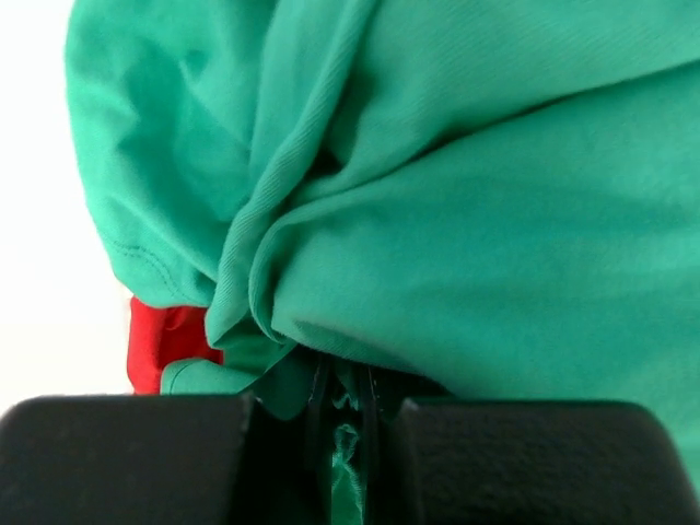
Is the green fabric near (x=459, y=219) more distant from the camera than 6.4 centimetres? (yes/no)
Yes.
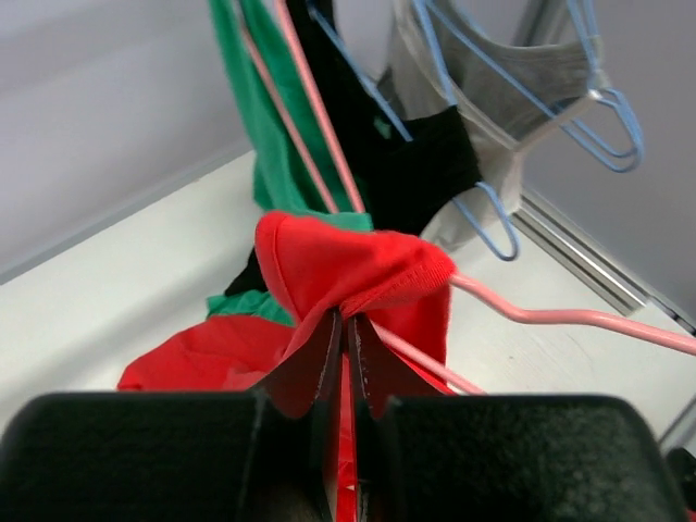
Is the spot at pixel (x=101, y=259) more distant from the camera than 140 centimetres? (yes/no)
No.
